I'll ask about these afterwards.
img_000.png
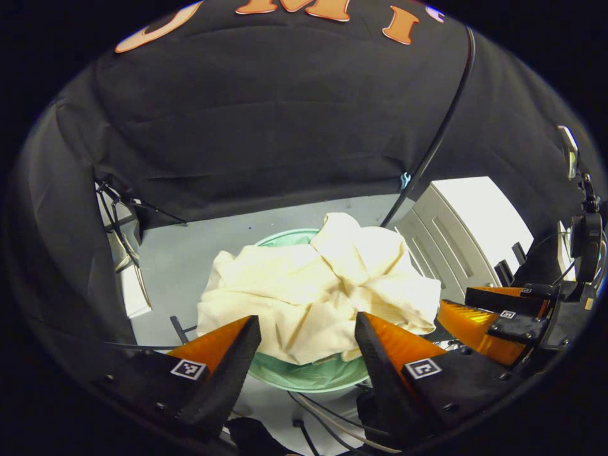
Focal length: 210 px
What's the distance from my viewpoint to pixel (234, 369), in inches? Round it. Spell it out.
Three inches.
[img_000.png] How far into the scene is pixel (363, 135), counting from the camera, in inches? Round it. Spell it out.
Twenty-nine inches.
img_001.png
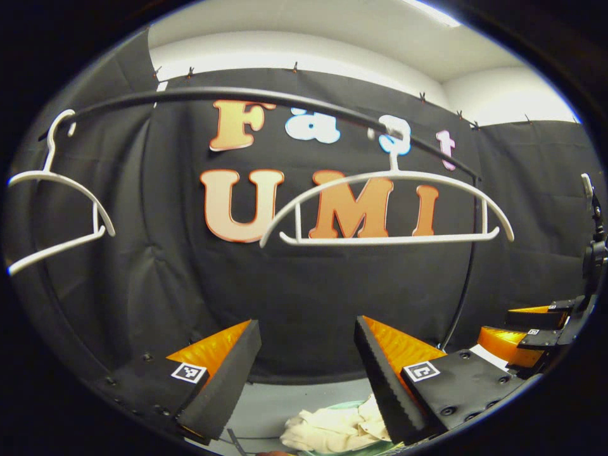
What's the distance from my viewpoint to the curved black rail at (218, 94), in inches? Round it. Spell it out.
Five inches.
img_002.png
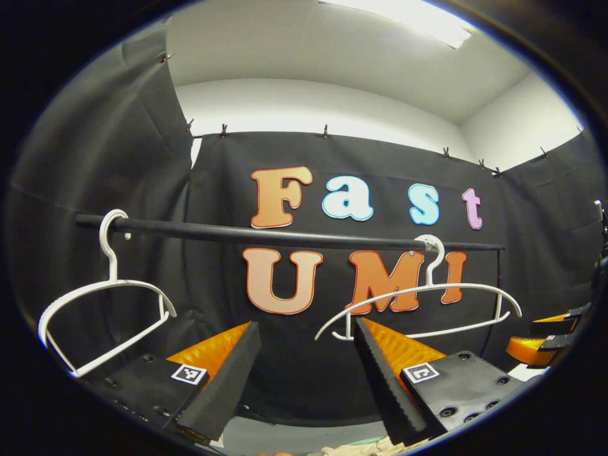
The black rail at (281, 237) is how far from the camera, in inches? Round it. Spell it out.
Eight inches.
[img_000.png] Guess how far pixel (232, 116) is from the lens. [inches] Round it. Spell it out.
Twenty-two inches.
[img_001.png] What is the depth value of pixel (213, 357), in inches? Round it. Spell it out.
Three inches.
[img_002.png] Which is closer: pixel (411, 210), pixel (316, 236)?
Pixel (316, 236).
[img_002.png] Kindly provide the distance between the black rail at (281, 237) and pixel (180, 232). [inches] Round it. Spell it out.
Four inches.
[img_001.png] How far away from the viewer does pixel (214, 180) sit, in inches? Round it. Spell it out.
Twenty-six inches.
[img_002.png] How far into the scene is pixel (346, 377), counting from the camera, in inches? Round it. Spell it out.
Twenty-seven inches.
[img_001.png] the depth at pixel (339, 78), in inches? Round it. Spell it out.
Thirty inches.
